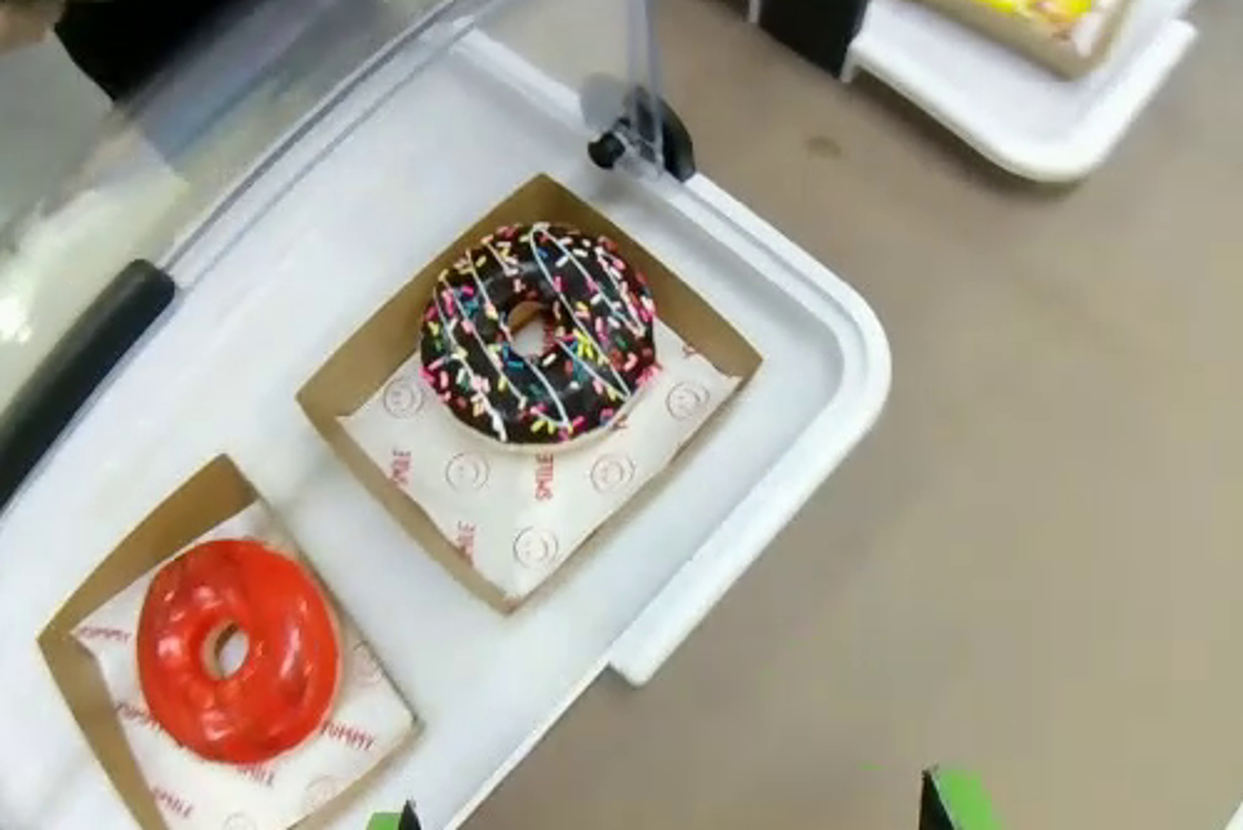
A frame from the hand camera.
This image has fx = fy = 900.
Would a coin placed midway between the sprinkled chocolate donut at pixel (566, 395) and the red-glazed donut at pixel (222, 589) be on the right of the red-glazed donut at pixel (222, 589) in the photo? Answer: yes
Which piece, right or left, would the sprinkled chocolate donut at pixel (566, 395) land in if the picture were sliced top to bottom at a point between the sprinkled chocolate donut at pixel (566, 395) and the red-glazed donut at pixel (222, 589)? Answer: right
